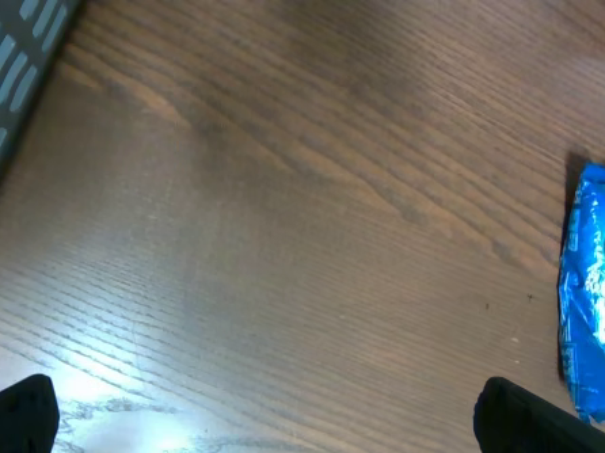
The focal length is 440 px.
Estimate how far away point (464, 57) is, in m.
0.325
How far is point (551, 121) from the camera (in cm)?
34.2
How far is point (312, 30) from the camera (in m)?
0.302
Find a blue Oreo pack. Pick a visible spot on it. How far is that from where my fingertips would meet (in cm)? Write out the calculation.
Where the fingertips would meet: at (258, 401), depth ≈ 9.5 cm
Blue Oreo pack: at (600, 273), depth ≈ 33.0 cm
Forward = object depth − fingertip depth = 33.0 − 9.5 = 23.5 cm
Right of the fingertips ≈ 25.6 cm
Down from the fingertips ≈ -1.3 cm
Total distance = √(forward² + right² + down²) = √(23.5² + 25.6² + (-1.3)²) = 34.8 cm
